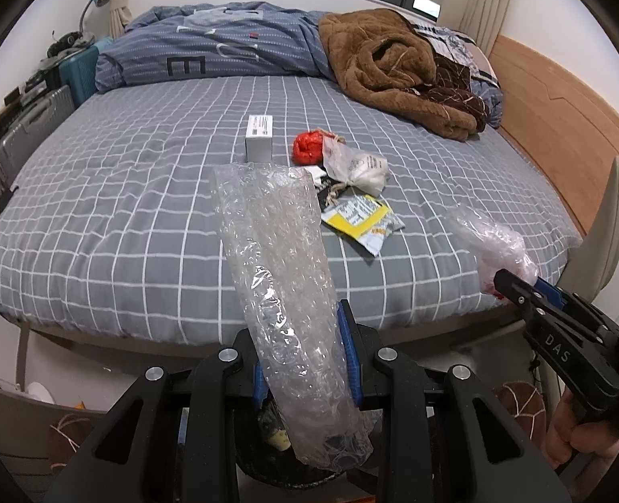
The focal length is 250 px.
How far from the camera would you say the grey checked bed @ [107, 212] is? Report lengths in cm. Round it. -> 28 cm
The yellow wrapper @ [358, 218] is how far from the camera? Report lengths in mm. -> 324 mm
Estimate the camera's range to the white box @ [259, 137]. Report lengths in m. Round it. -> 0.33 m
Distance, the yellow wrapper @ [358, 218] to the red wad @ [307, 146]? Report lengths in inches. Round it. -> 6 in
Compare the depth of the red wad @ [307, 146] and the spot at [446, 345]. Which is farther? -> the spot at [446, 345]
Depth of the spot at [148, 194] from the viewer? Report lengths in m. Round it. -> 0.31 m
